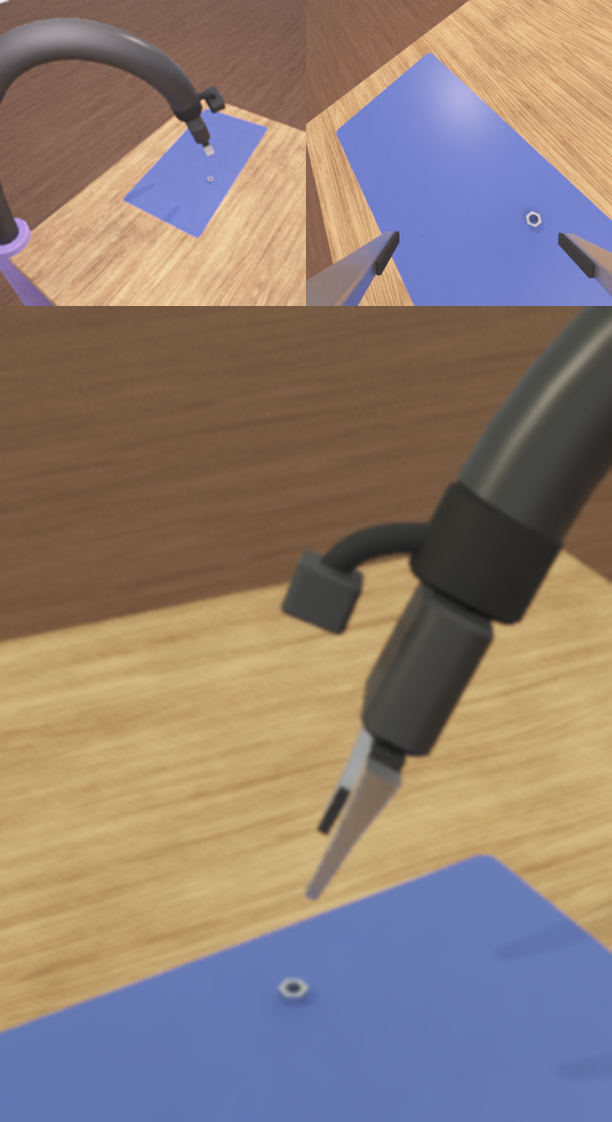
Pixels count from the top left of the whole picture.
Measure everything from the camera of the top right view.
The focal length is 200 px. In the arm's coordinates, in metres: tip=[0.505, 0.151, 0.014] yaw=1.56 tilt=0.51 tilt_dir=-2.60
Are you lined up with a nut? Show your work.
Nut: pixel (538, 216)
Going straight down, the gripper lands at: (499, 230)
Offset right in the picture ≈ 0.038 m
Offset up in the picture ≈ 0.013 m
Picture right, in the arm's axes = (cos(yaw), sin(yaw)) = (cos(1.56), sin(1.56)) = (0.011, 1.000)
Picture up, in the arm's axes = (-sin(yaw), cos(yaw)) = (-1.000, 0.011)
Move = offset right × picture right + offset up × picture up = 0.038 × (0.011, 1.000) + 0.013 × (-1.000, 0.011) = (-0.013, 0.038) m
Target = tip + move = (0.505, 0.151) + (-0.013, 0.038) = (0.492, 0.189) m
Length of the move = √((-0.013)² + 0.038²) = 0.040 m
Lined up (within 0.02 m)? 0.040 ≥ 0.02, so no
